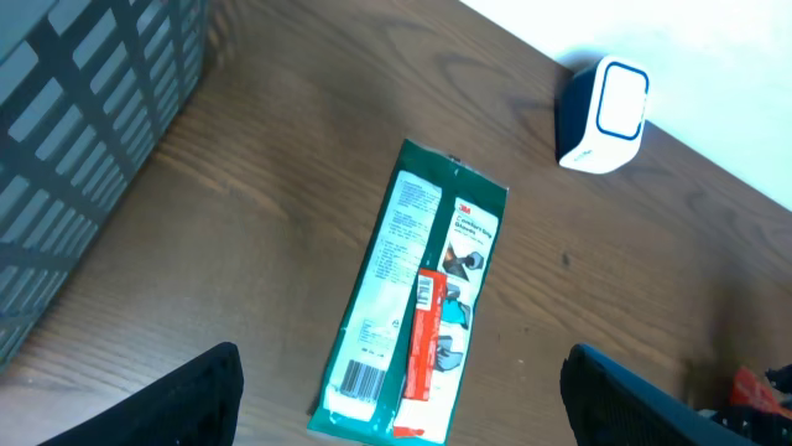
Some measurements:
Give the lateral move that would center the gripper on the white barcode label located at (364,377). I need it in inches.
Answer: Left: 1.3 in
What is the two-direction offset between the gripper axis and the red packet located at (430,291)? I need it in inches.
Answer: Right: 1.2 in and down: 6.6 in
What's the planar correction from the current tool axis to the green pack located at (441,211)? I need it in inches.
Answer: Right: 1.7 in and down: 4.2 in
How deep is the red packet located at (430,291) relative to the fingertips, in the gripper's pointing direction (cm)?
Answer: 26.2 cm
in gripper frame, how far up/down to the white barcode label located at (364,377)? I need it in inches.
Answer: Down: 8.5 in
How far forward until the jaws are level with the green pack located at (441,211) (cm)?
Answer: 32.3 cm
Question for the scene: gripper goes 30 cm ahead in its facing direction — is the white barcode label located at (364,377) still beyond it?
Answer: No
